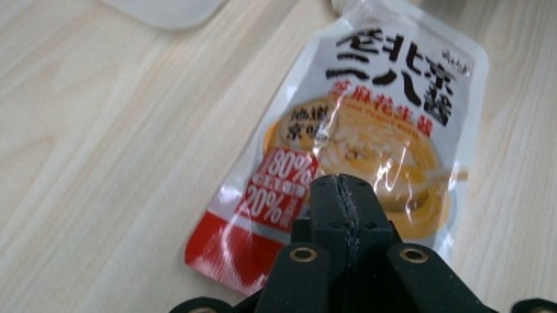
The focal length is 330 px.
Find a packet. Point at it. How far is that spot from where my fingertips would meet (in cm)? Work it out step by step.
Where the fingertips would meet: at (336, 203), depth ≈ 11.4 cm
Packet: at (371, 117), depth ≈ 13.0 cm
Forward = object depth - fingertip depth = 13.0 - 11.4 = 1.6 cm
Right of the fingertips ≈ 1.5 cm
Down from the fingertips ≈ -3.3 cm
Total distance = sqrt(forward^2 + right^2 + down^2) = sqrt(1.6^2 + 1.5^2 + (-3.3)^2) = 4.0 cm
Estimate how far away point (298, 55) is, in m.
0.16
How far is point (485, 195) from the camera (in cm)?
14.4
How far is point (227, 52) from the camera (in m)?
0.16
